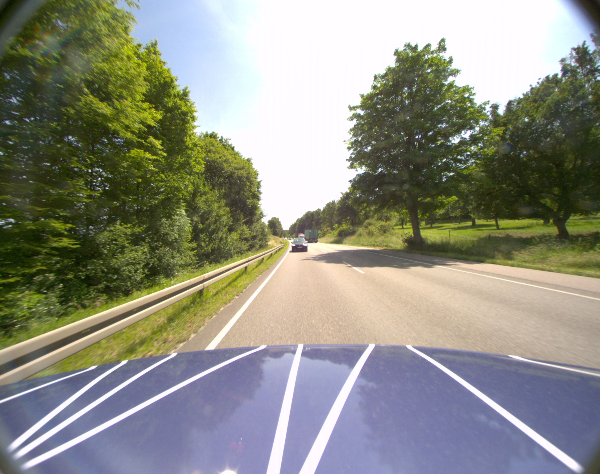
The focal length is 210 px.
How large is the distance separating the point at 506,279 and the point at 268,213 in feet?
62.9

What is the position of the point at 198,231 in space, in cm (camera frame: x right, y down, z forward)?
(-589, -45, 1213)

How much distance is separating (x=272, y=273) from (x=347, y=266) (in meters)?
4.34

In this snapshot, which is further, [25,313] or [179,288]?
[179,288]

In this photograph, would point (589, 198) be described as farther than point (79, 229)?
Yes

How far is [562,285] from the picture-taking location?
6.44 metres

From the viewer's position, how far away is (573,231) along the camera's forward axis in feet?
73.1

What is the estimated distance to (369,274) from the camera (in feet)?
30.2

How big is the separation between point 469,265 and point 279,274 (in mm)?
9988

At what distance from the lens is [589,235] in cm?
1990

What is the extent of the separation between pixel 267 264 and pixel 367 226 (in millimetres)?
38022

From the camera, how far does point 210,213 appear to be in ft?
42.2

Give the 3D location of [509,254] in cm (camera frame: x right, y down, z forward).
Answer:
(1377, 96, 1389)

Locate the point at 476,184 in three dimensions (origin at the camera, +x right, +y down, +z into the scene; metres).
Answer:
(15.49, -4.84, 18.60)

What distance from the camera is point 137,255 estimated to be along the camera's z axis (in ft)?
24.6

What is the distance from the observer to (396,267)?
10.7 m

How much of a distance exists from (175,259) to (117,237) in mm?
2914

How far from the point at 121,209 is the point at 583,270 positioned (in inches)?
770

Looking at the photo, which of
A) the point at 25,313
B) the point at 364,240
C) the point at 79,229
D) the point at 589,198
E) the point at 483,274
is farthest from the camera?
the point at 364,240

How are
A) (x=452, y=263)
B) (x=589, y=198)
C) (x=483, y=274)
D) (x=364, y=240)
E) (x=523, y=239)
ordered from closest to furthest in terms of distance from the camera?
1. (x=483, y=274)
2. (x=452, y=263)
3. (x=589, y=198)
4. (x=523, y=239)
5. (x=364, y=240)

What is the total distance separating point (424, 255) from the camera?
699 inches

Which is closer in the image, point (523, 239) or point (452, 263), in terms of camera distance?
point (452, 263)

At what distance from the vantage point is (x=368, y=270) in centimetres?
1008
